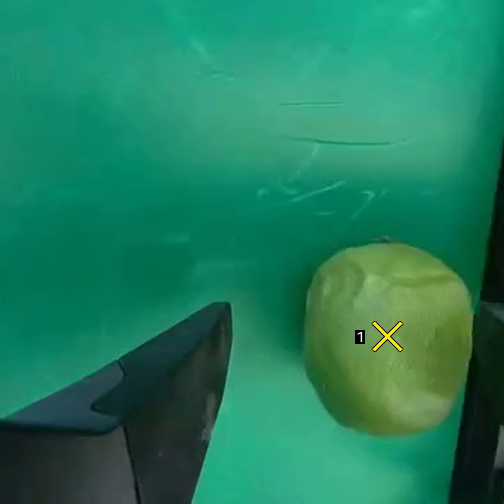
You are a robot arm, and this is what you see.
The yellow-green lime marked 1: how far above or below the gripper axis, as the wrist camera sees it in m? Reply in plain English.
0.004m down in the wrist view.

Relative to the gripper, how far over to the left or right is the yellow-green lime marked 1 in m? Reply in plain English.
From here, 0.006m to the right.

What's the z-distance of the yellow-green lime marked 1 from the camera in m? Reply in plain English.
Around 0.113m.

